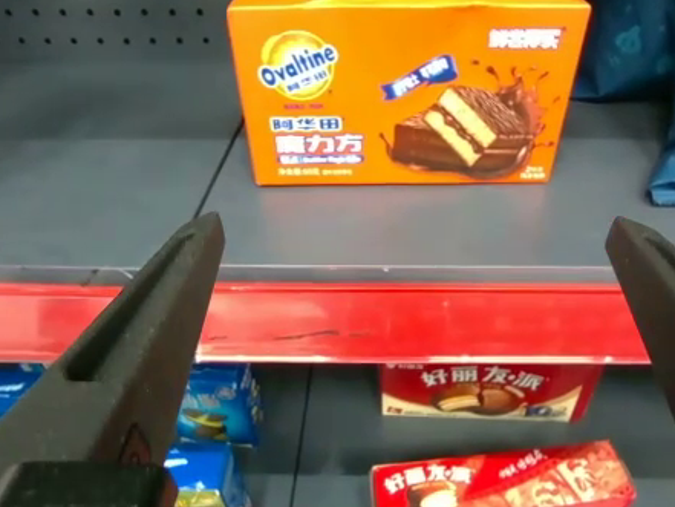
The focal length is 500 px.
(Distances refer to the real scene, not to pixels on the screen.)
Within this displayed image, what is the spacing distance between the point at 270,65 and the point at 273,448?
46.7 cm

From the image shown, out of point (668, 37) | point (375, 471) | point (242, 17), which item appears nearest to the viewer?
point (242, 17)

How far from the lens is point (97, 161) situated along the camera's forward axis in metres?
0.346

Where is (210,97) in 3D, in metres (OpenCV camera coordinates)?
(-0.102, -0.127, 0.419)

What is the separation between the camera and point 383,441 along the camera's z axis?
59.2cm

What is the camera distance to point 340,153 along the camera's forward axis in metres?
0.298

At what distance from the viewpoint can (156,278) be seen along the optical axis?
0.104 meters

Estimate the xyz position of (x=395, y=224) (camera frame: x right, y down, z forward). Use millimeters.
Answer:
(33, -16, 277)

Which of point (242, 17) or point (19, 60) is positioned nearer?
point (242, 17)

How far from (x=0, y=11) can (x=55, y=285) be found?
0.341 meters

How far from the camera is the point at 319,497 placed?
21.88 inches

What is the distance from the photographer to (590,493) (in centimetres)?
44.3

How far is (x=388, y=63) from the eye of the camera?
0.263 meters

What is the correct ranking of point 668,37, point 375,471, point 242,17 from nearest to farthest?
point 242,17
point 668,37
point 375,471

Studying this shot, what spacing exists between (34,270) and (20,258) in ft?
0.043

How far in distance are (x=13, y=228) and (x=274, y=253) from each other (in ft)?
0.485

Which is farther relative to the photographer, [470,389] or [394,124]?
[470,389]

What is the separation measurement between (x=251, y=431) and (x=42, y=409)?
1.783 feet

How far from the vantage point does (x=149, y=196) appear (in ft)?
1.023

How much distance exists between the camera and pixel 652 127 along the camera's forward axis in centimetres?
34.1

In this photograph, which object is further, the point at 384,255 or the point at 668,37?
the point at 668,37

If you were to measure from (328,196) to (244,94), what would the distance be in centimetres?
7.3

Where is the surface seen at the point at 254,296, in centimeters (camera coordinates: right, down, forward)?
(-3.9, 2.0, 24.8)
